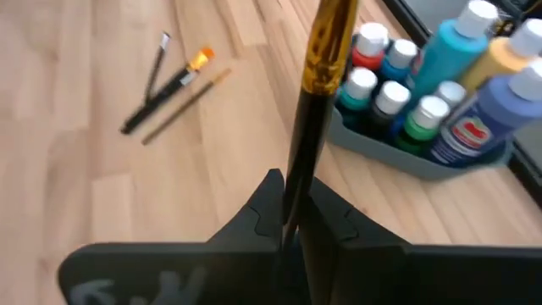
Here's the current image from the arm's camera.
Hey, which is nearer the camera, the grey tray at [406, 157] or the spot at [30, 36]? the grey tray at [406, 157]
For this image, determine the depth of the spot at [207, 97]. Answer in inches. around 15.3 inches
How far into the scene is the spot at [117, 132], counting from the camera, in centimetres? around 35.2 centimetres
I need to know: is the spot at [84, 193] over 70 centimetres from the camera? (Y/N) N
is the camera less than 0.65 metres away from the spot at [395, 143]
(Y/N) Y
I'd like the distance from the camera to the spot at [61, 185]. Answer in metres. around 0.315 metres
